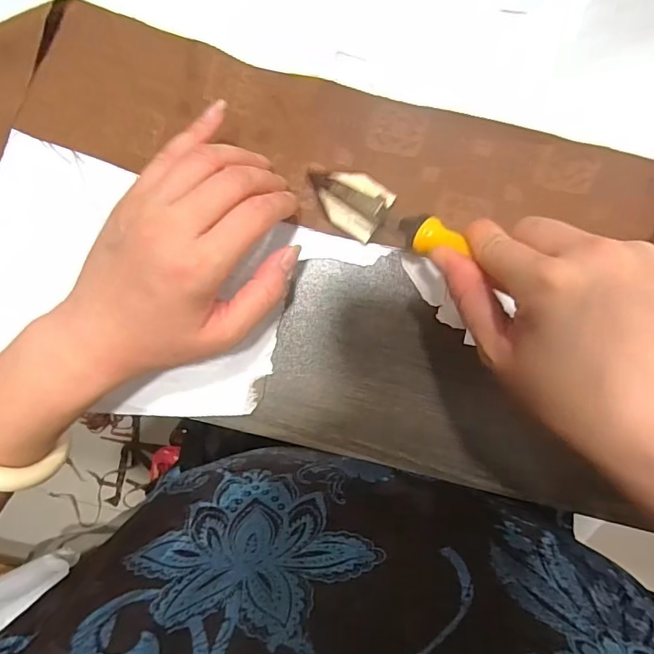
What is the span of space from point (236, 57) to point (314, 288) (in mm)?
149

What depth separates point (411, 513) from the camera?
227 millimetres

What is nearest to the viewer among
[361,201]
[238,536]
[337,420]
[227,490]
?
[238,536]

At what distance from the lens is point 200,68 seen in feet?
1.002

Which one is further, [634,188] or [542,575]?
[634,188]

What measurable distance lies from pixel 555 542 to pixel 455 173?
0.217 metres

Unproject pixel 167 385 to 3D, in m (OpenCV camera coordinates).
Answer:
(-0.108, 0.040, 0.332)

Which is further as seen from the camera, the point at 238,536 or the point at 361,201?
the point at 361,201

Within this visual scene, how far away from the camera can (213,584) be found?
177mm

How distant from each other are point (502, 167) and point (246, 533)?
25.9 cm

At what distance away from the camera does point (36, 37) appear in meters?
0.301

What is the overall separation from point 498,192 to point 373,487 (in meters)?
0.199

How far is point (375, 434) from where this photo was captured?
32.9 centimetres

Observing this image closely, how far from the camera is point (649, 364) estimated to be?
188mm

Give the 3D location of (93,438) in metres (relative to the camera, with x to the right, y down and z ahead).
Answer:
(-0.508, 0.241, 1.064)

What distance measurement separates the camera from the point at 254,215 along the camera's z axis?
0.802ft

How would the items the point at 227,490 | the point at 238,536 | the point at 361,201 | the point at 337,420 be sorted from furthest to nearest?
the point at 337,420 > the point at 361,201 > the point at 227,490 > the point at 238,536

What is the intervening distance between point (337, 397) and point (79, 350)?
157 millimetres

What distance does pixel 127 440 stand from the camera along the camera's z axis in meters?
1.079

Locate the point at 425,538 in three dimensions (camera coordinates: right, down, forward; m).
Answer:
(0.043, 0.092, 0.213)

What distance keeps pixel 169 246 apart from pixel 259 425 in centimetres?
14.7

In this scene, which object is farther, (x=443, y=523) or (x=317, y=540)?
(x=443, y=523)

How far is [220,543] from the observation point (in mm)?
193
